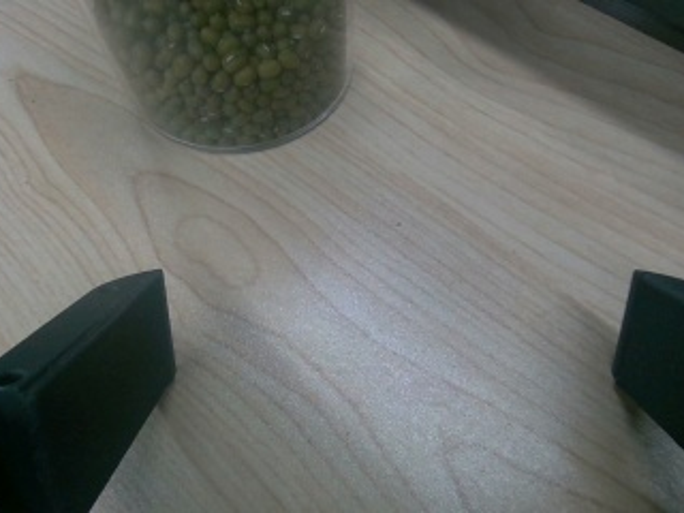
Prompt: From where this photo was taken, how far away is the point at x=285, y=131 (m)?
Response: Around 0.120 m

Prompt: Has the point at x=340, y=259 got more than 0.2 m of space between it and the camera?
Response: No

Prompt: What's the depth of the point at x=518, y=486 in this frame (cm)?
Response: Around 8.4 cm

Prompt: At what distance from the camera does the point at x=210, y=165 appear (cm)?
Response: Around 12.0 cm

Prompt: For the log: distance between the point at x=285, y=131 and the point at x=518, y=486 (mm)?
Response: Around 95 mm

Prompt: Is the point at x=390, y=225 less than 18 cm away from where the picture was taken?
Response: Yes

